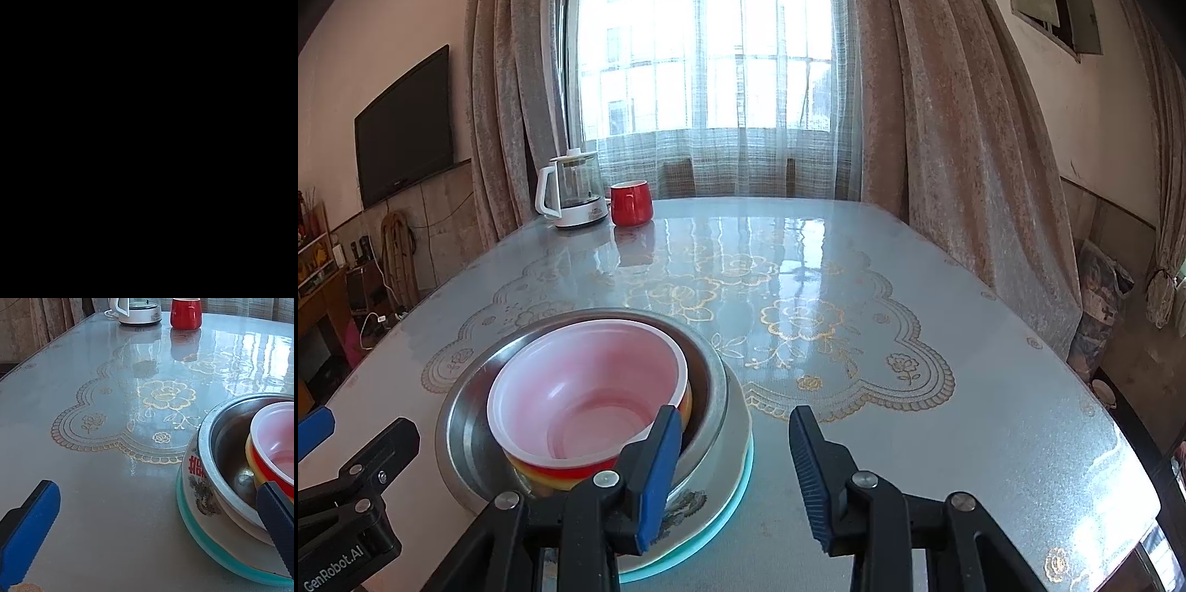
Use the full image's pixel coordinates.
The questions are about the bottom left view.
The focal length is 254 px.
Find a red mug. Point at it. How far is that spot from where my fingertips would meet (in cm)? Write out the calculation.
Where the fingertips would meet: at (156, 476), depth ≈ 13.1 cm
Red mug: at (186, 311), depth ≈ 63.3 cm
Forward = object depth − fingertip depth = 63.3 − 13.1 = 50.2 cm
Right of the fingertips ≈ 7.9 cm
Down from the fingertips ≈ -29.4 cm
Distance = √(forward² + right² + down²) = √(50.2² + 7.9² + (-29.4)²) = 58.7 cm
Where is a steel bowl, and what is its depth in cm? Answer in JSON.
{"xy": [226, 451], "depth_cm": 21.1}
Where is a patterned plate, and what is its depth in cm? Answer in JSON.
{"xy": [201, 493], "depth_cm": 18.4}
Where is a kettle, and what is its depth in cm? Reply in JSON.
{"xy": [137, 299], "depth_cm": 69.1}
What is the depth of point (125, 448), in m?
0.279
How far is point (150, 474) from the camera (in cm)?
24.8
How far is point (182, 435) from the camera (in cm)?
29.8
